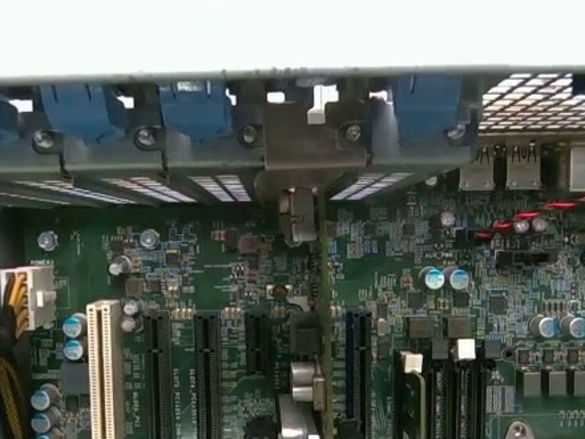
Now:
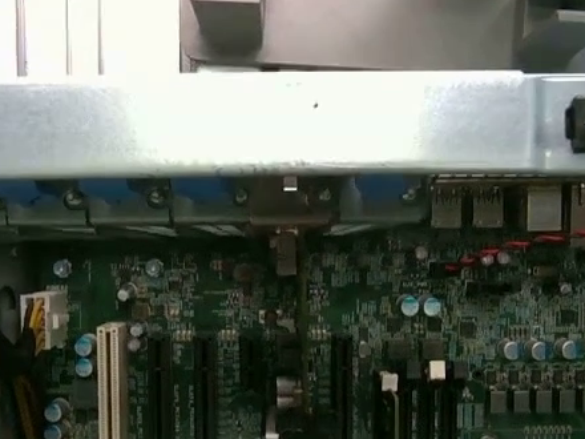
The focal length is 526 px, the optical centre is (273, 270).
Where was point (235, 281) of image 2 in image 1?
[240, 253]
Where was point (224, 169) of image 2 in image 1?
[232, 69]
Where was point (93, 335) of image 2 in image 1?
[83, 315]
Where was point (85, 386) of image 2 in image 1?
[76, 370]
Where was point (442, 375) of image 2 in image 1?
[471, 355]
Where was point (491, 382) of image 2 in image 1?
[523, 362]
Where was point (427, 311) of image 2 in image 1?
[453, 285]
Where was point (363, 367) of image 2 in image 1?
[382, 347]
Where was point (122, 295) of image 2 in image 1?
[115, 270]
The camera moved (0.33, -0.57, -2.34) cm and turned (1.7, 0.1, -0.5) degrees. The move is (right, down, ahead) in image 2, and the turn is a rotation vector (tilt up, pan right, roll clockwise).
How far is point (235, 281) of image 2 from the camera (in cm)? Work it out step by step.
Match in image 1: (240, 253)
Lens distortion: small
Without the rotation = (240, 253) rotated by (-1.7, -0.1, 0.5) degrees = (239, 268)
Shift in y = 268 − 281 = -13 px
Pixels from centre = 268 − 270 = -2 px
Depth = (focal length × move down − pixels from centre × move ahead) / shift = (526 × (-0.57) − (-2) × (-2.34)) / (-13) = (-299.82 − 4.68) / (-13) = -304.5 / (-13) = 23.4 cm
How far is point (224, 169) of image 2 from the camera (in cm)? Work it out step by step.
Match in image 1: (232, 69)
Lens distortion: small
Without the rotation = (232, 69) rotated by (-1.7, -0.1, 0.5) degrees = (233, 86)
Shift in y = 86 − 169 = -83 px
Pixels from centre = 86 − 270 = -184 px
Depth = (focal length × move down − pixels from centre × move ahead) / shift = (526 × (-0.57) − (-184) × (-2.34)) / (-83) = (-299.82 − 430.56) / (-83) = -730.38 / (-83) = 8.8 cm
